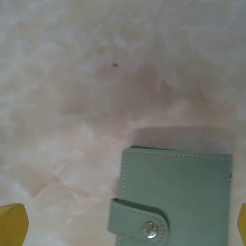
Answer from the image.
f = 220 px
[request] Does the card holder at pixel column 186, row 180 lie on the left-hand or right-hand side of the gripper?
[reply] Right
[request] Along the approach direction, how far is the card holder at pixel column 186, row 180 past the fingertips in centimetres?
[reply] Roughly 4.8 cm
